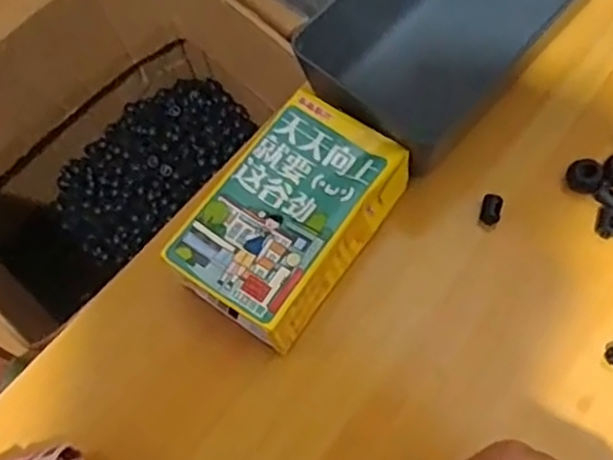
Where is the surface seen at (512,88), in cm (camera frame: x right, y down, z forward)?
(11.4, -7.8, 37.5)

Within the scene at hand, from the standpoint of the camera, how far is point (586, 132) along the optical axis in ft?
1.180

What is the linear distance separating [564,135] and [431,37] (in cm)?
9.4

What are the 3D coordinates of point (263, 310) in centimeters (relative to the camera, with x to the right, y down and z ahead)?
(-1.8, 3.3, 29.2)

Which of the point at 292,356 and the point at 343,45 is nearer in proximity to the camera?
the point at 292,356

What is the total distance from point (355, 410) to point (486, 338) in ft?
0.230

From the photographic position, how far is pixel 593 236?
1.100 ft

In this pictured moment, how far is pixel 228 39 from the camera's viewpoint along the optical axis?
0.902 m

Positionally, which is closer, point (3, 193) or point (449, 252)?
point (449, 252)

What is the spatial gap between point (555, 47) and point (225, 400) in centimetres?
26.0

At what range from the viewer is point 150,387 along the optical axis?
328 millimetres

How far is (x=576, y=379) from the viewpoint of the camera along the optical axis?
31.0 centimetres

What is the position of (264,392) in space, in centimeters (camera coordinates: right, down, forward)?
(-1.9, 7.5, 32.2)

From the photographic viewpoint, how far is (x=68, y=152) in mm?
887

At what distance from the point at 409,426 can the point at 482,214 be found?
4.32 inches

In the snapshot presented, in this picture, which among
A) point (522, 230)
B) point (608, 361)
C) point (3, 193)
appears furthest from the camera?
point (3, 193)

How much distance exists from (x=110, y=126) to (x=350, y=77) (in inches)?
23.99

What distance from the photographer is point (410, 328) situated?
12.91 inches

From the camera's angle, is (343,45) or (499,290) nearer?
(499,290)

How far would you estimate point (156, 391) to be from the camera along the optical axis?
1.074 ft

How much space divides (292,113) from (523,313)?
145mm

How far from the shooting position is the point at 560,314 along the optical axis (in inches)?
12.70

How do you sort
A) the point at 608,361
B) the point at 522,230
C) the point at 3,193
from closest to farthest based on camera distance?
the point at 608,361 < the point at 522,230 < the point at 3,193
